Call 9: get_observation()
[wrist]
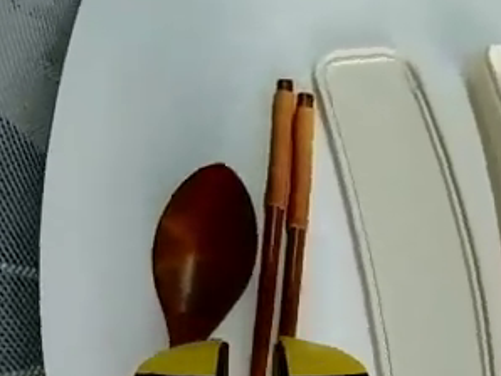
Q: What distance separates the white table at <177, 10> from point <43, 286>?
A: 16.5 centimetres
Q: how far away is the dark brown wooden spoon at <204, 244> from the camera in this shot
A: 13.1 centimetres
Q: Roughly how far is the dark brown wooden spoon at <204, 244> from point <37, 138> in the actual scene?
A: 12.4 centimetres
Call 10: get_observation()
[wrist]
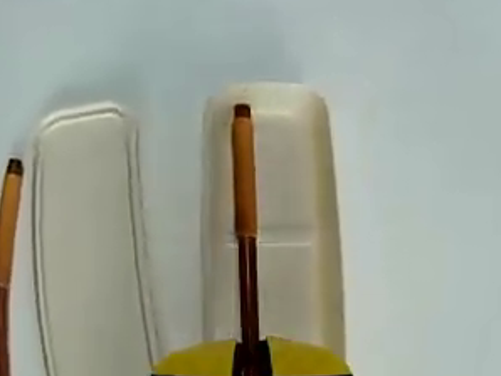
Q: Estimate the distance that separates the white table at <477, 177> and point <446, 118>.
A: 3.7 centimetres
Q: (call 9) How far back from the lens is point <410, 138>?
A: 15.6 centimetres
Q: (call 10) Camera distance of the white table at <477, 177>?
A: 16.6 centimetres
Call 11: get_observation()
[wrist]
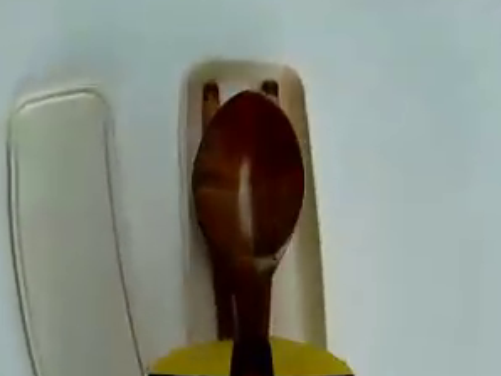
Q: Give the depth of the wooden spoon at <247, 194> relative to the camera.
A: 12.2 centimetres
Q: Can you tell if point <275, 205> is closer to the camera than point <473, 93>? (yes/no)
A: yes
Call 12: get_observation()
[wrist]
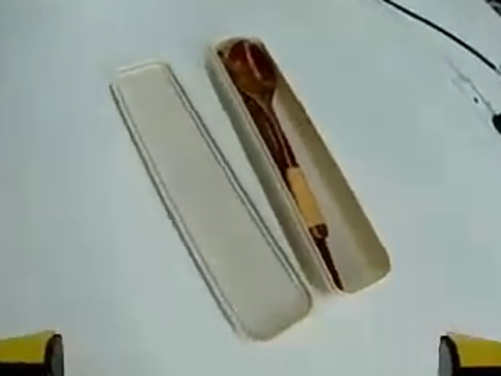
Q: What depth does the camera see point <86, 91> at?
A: 26.5 centimetres
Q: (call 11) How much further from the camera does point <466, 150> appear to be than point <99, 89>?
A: 2.8 centimetres
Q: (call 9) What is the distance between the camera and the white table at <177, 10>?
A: 18.6 centimetres
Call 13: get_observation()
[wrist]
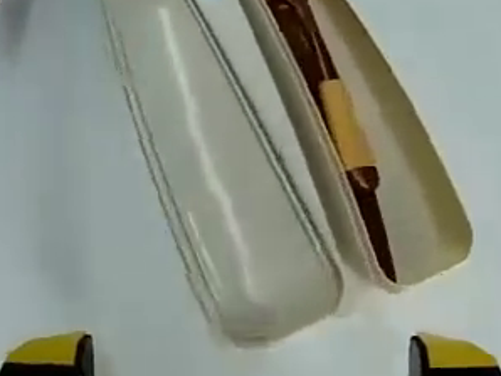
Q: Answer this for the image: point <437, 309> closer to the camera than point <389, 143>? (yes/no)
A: yes
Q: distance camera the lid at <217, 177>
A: 15.7 centimetres
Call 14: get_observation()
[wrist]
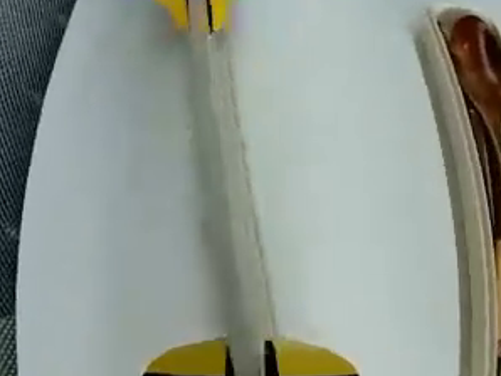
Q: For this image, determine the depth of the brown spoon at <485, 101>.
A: 15.4 centimetres
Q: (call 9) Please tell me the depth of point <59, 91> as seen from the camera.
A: 17.1 centimetres
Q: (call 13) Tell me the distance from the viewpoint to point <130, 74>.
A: 17.5 centimetres
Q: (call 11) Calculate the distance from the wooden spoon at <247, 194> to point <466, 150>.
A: 14.6 centimetres
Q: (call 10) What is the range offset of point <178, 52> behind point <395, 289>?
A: 3.2 centimetres
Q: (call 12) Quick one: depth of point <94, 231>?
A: 21.3 centimetres
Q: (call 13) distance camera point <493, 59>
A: 21.0 centimetres
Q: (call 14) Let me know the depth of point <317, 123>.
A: 17.0 centimetres
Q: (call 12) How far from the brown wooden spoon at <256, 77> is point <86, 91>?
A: 14.3 centimetres
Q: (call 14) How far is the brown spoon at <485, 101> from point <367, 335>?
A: 13.2 centimetres
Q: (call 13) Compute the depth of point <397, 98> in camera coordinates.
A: 16.0 centimetres
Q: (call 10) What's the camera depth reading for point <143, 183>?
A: 15.4 centimetres
